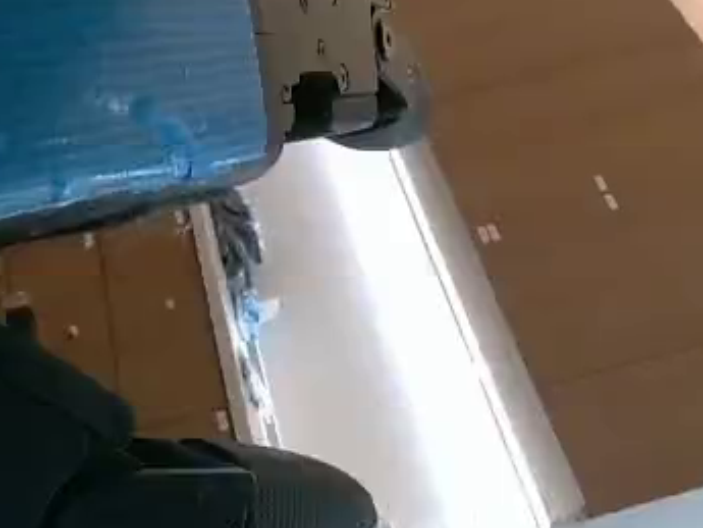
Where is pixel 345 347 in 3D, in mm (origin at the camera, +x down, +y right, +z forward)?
(246, -20, 2329)

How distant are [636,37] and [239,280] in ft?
4.562

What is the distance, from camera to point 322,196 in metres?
2.645

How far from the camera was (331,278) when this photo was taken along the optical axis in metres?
2.471

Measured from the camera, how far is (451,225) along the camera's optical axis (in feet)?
7.402

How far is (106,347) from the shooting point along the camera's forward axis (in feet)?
6.934

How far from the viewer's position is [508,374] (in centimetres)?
198.4

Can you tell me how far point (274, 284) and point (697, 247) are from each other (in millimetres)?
1176

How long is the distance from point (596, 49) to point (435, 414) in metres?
1.202

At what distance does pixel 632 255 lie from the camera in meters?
2.073

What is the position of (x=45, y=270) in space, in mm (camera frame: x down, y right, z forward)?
(17, -890, 2275)

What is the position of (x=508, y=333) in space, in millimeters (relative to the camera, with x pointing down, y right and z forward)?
(173, 381, 1986)

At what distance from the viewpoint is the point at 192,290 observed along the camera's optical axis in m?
2.198

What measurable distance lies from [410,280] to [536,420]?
2.261ft

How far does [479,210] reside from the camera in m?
2.206

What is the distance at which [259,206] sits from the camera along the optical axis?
2646mm

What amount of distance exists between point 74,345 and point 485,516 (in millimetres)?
1178

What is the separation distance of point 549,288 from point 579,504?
1.818 ft
